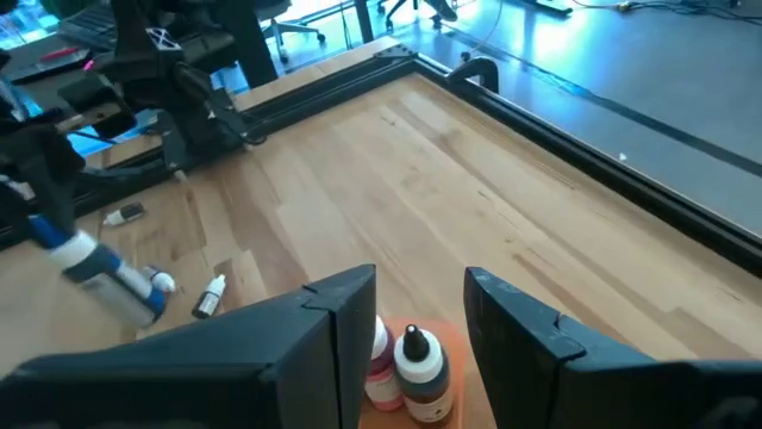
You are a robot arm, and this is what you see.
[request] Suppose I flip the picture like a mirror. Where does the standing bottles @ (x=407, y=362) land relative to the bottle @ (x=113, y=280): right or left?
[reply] left
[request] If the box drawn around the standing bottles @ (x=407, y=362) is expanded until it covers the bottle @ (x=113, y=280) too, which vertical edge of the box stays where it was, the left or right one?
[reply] right
